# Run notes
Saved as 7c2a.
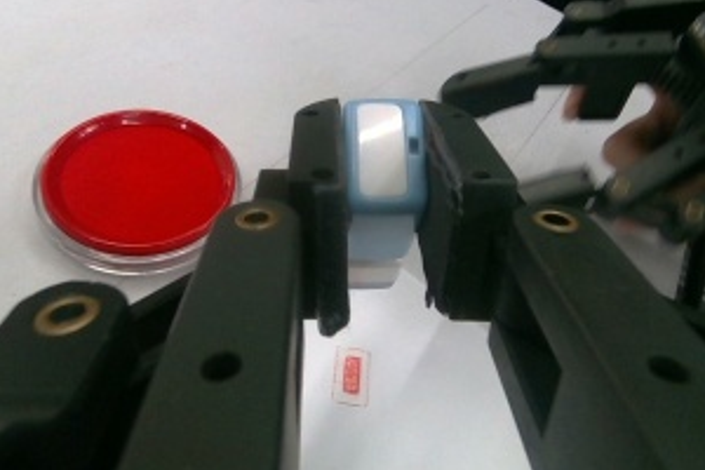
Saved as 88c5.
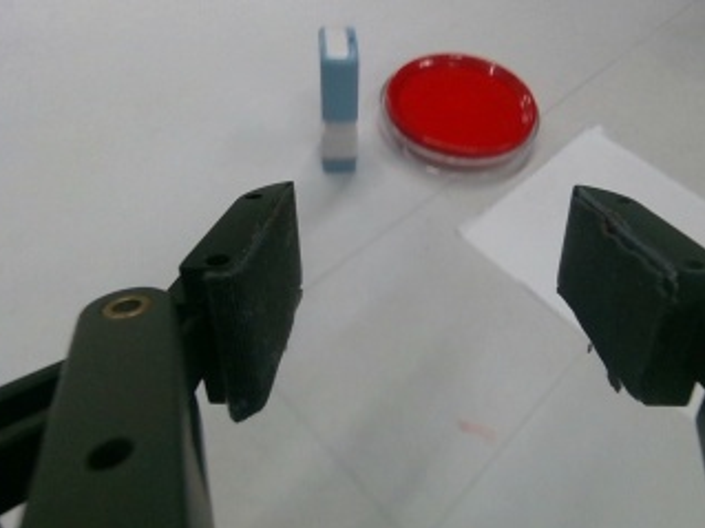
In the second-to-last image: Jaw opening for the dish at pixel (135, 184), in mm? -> 74
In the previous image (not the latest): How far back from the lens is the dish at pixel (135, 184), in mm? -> 208
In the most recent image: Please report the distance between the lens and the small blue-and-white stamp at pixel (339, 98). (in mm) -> 190
